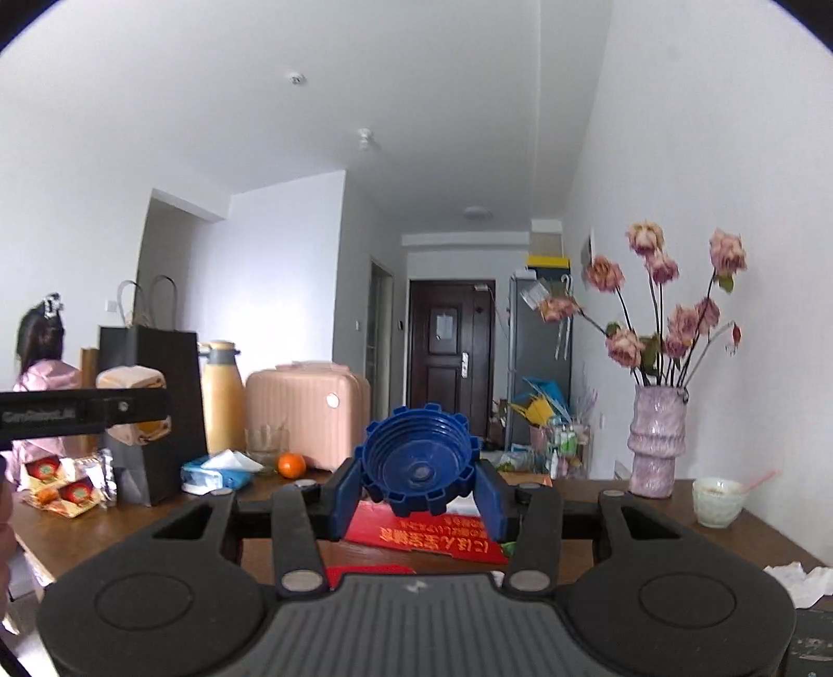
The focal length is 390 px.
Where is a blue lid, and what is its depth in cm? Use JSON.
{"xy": [417, 456], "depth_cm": 14.4}
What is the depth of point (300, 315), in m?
3.17
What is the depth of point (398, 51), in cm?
153.5
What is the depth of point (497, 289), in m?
4.92
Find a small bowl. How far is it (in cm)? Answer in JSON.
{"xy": [718, 499], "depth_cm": 47.9}
